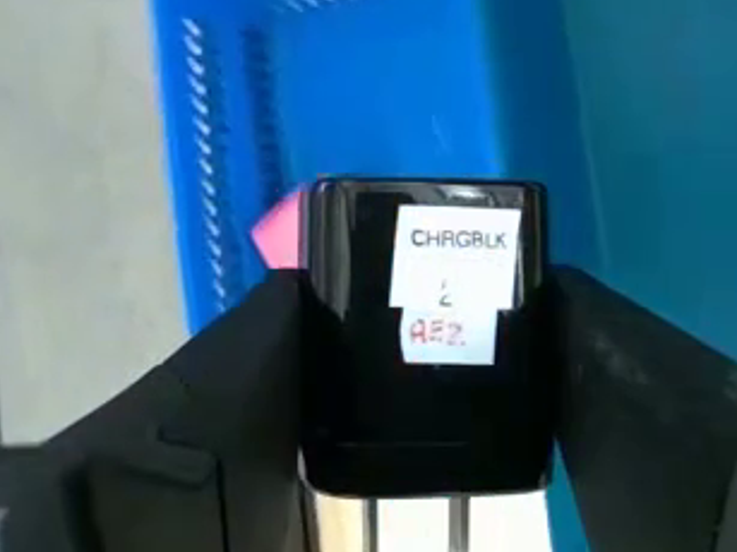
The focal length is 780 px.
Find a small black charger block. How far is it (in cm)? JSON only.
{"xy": [428, 334], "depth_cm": 9.3}
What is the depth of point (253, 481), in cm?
6.7
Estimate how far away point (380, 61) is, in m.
0.27
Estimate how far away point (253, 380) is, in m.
0.07
